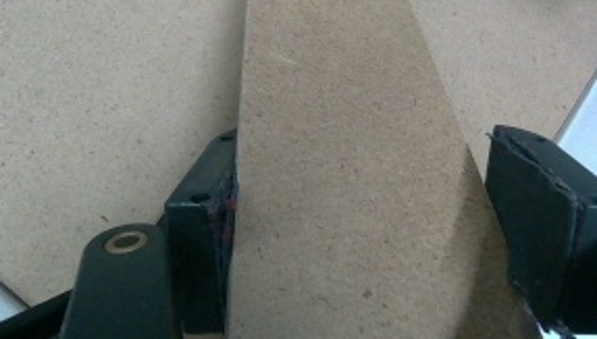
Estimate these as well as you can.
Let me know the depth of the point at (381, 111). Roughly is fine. 106 mm
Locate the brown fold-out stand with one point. (342, 157)
